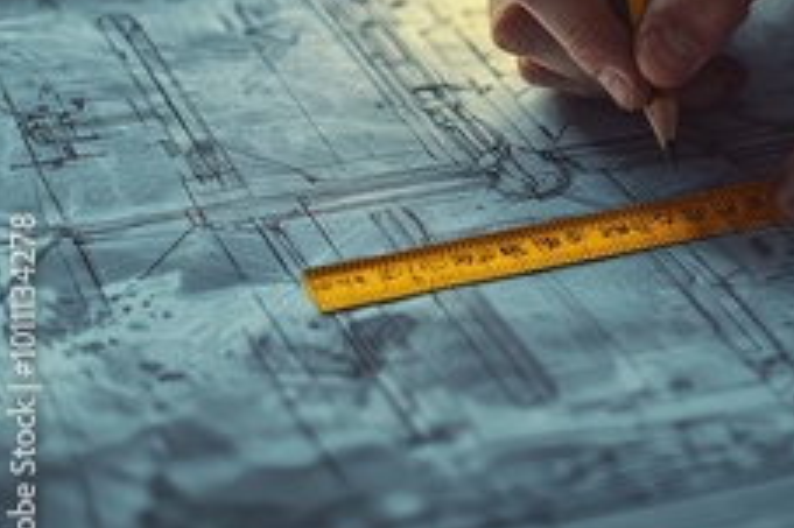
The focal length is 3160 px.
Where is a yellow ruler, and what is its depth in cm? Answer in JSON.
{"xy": [543, 246], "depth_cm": 109.5}
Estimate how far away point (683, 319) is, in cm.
105.6
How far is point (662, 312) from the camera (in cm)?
105.9
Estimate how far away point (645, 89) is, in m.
1.170
